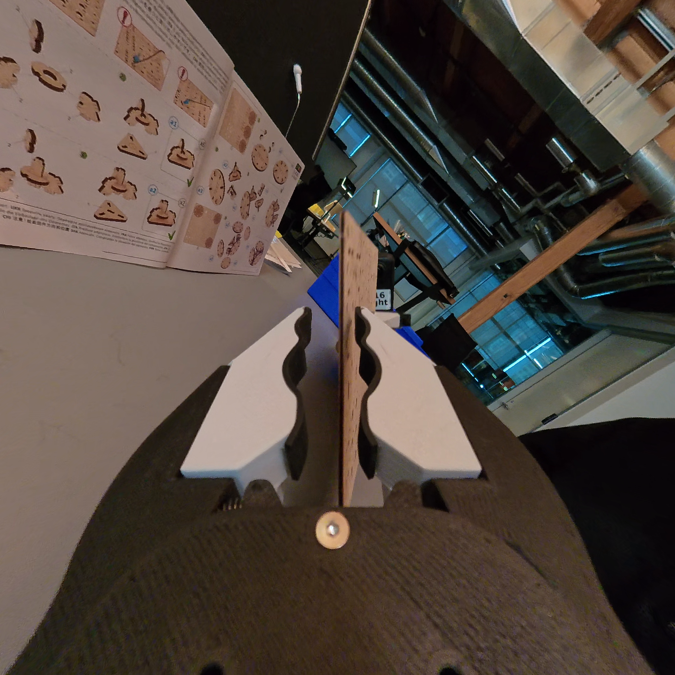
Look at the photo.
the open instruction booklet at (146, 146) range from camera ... 19.5 centimetres
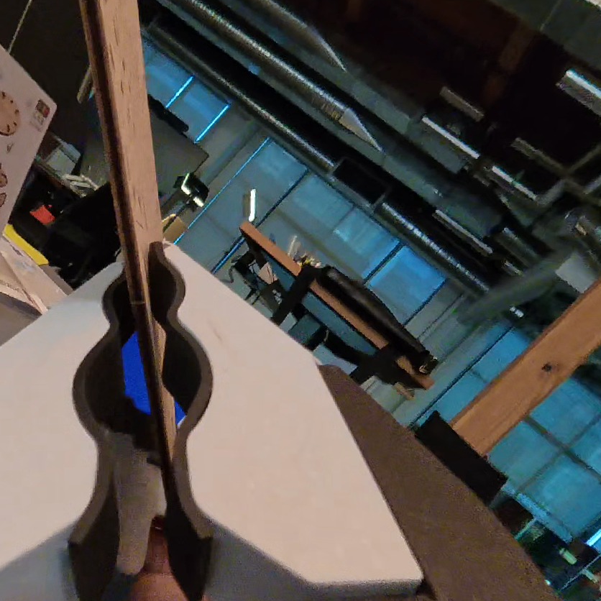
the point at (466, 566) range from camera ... 7.3 centimetres
